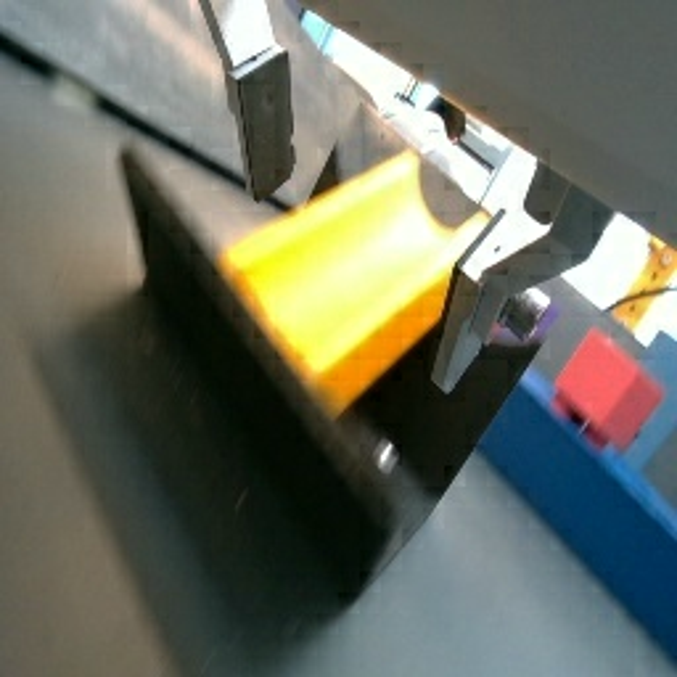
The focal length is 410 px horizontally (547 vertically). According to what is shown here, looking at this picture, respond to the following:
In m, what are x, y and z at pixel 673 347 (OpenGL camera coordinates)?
(0.329, -0.007, -0.394)

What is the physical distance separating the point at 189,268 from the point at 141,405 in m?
0.032

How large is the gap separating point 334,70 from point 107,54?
39.1 centimetres

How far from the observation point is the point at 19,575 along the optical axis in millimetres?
70

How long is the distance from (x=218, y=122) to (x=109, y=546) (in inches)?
13.54

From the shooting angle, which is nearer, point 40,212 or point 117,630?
point 117,630

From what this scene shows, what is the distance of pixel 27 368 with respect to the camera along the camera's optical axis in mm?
99

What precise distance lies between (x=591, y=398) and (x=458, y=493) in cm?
13.7

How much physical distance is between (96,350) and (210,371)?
3.3 centimetres

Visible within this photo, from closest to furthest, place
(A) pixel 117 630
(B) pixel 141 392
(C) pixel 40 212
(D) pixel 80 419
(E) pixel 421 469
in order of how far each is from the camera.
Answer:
(A) pixel 117 630
(D) pixel 80 419
(B) pixel 141 392
(C) pixel 40 212
(E) pixel 421 469

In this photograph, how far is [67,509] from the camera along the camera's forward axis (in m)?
0.082

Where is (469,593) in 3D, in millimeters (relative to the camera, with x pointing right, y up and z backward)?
(54, -74, -159)

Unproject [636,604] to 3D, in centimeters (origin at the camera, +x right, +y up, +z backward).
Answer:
(19.7, -12.9, -26.4)

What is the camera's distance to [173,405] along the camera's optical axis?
0.407 ft

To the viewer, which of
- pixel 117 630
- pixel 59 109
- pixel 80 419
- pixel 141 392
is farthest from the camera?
pixel 59 109

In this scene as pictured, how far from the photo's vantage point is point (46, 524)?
0.078 m

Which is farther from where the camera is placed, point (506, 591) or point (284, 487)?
point (506, 591)

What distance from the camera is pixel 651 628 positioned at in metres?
0.261

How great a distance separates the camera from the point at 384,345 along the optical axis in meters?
0.137

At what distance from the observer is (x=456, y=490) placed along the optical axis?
0.730ft

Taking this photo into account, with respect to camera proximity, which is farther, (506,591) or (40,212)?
(506,591)

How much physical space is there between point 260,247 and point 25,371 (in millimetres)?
69

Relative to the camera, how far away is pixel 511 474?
0.961ft
